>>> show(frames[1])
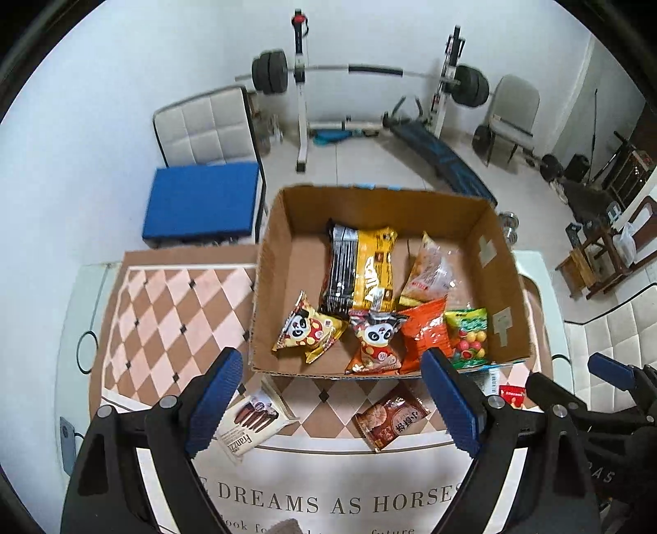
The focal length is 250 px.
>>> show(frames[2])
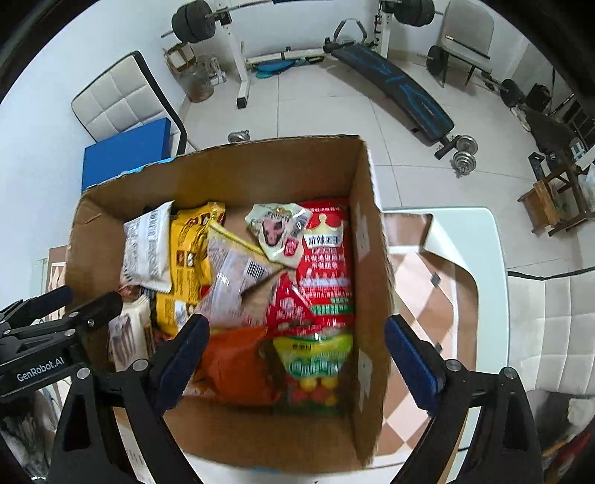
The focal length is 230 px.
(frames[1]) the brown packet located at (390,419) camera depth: 28.7 cm.
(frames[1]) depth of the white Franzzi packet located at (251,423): 28.6 cm.
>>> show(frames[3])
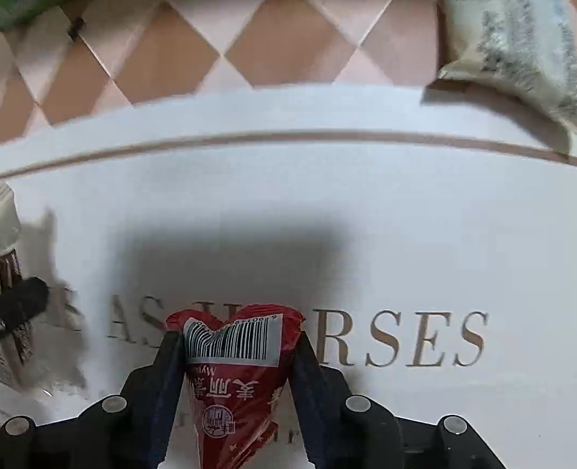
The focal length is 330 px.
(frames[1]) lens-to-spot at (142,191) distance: 67.1 cm.
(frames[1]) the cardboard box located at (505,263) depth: 28.6 cm.
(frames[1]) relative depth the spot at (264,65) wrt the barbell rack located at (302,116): -48.4 cm.
